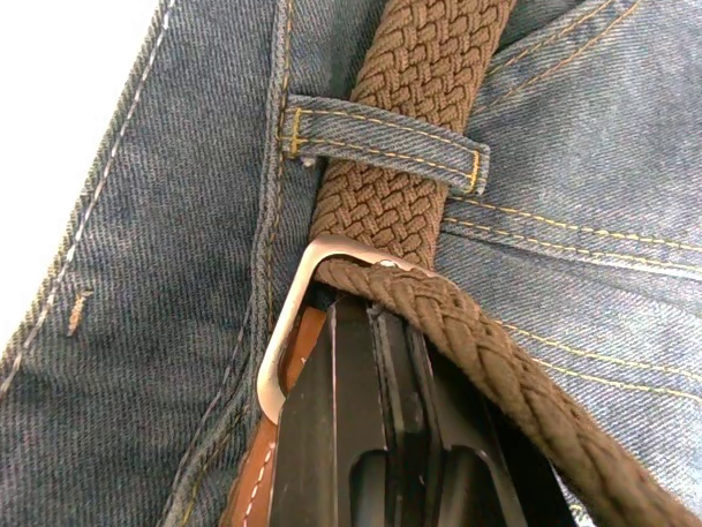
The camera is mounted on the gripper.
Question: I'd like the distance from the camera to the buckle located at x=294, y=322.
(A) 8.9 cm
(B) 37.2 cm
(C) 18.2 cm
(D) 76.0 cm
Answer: A

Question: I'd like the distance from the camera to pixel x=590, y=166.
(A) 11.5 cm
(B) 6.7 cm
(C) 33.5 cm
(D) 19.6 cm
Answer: A

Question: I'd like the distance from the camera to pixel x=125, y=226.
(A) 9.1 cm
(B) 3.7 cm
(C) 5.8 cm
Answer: A

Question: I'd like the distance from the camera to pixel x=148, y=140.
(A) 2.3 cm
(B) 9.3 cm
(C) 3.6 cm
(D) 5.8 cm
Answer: B

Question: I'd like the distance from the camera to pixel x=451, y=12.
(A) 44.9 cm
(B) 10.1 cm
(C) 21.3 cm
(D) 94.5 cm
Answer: B

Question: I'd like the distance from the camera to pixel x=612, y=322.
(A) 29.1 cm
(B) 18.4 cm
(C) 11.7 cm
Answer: C

